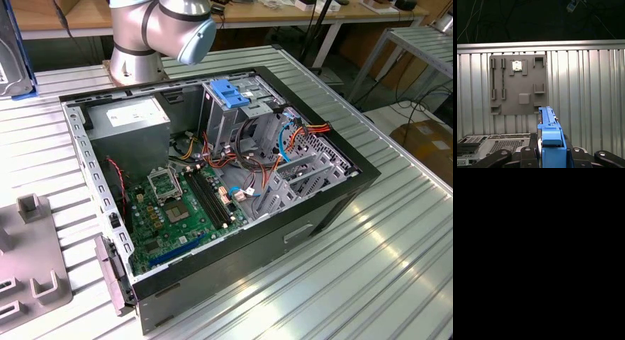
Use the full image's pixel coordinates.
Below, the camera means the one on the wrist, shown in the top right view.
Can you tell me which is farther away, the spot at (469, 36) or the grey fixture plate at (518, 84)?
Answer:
the spot at (469, 36)
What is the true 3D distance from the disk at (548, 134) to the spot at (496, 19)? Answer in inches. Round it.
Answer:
57 inches
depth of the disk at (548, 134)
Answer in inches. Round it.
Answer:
5 inches
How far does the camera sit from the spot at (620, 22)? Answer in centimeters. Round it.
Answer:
140 centimeters
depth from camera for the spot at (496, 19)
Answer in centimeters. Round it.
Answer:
133 centimeters
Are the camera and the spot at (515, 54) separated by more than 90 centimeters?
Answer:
no
